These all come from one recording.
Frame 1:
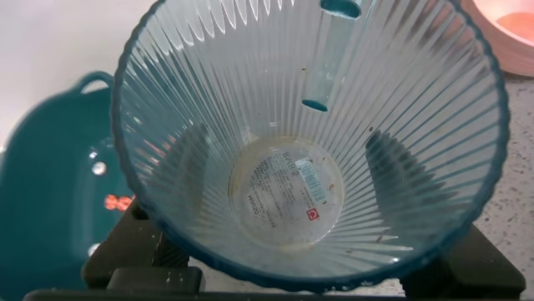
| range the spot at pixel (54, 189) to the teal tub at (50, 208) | 22 mm |
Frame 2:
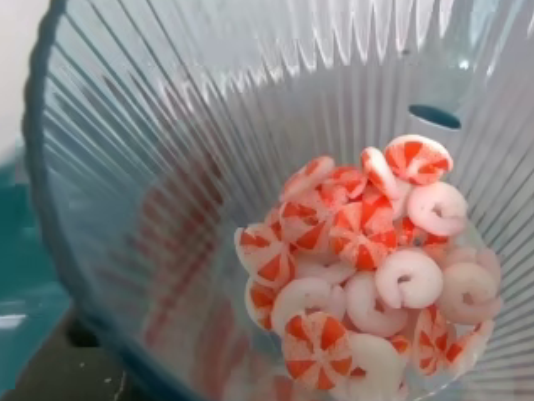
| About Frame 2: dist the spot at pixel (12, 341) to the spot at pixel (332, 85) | 233 mm |
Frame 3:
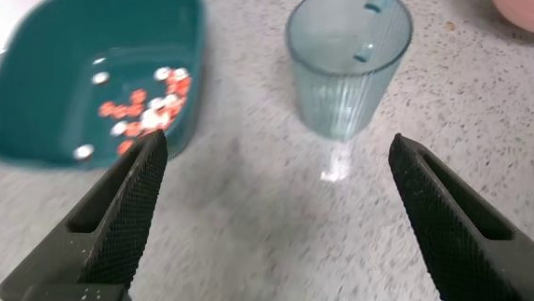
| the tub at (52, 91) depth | 324 mm |
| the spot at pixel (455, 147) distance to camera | 272 mm |
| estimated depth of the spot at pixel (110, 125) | 329 mm |
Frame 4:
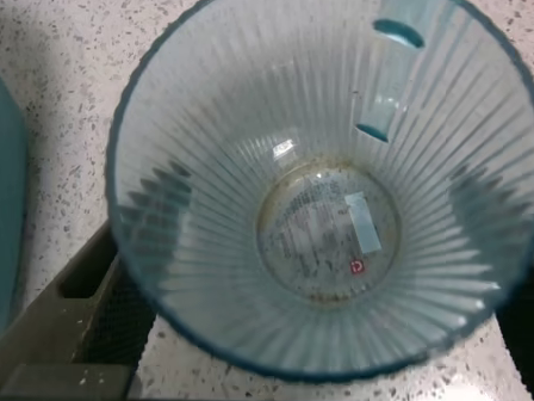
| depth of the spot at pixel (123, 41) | 215 mm |
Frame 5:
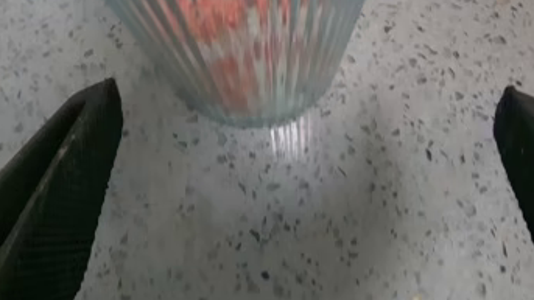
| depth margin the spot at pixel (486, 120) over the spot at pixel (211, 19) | 86 mm |
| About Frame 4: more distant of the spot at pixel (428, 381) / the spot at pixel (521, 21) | the spot at pixel (521, 21) |
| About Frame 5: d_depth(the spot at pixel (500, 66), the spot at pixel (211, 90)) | 44 mm |
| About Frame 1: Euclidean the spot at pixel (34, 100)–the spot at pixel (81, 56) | 98 mm |
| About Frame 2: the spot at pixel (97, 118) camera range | 98 mm |
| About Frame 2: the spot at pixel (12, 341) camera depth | 292 mm |
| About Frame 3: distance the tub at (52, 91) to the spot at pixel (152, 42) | 125 mm |
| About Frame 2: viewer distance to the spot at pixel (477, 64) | 131 mm |
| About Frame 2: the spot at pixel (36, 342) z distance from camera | 290 mm |
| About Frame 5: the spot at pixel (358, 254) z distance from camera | 178 mm |
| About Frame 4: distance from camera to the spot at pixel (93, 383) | 62 mm |
